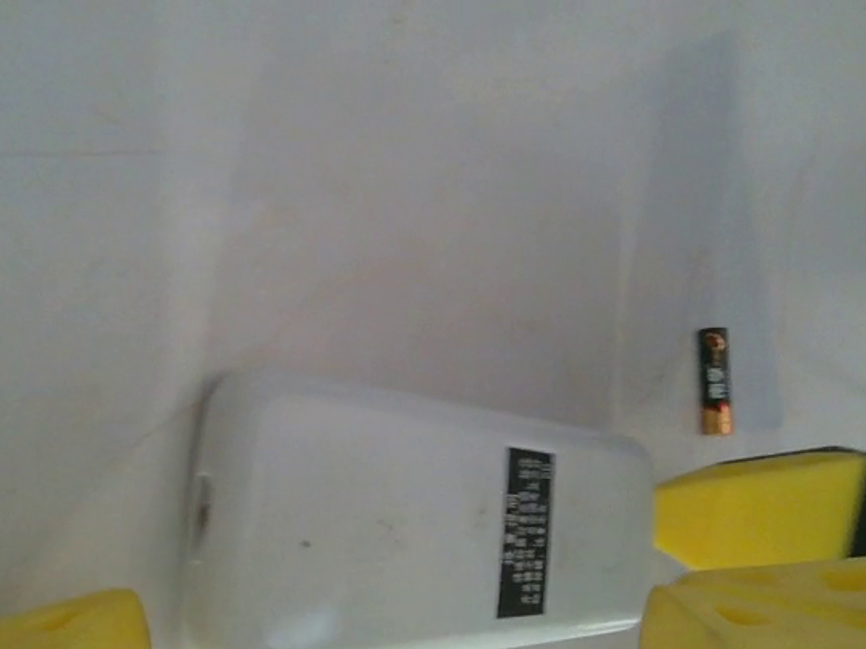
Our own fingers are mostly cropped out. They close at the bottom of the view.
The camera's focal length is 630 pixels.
**How much approach distance remains between the fingertips and the small black label seen at (531, 466) in cm? Digits only.**
5.5

**Say how far the tool tip is from the battery. (Unit: cm) Digits only.**
21.1

**How much do the fingers need to go left or right to get in line with the small black label seen at (531, 466) in cm?**
3.2 to the right

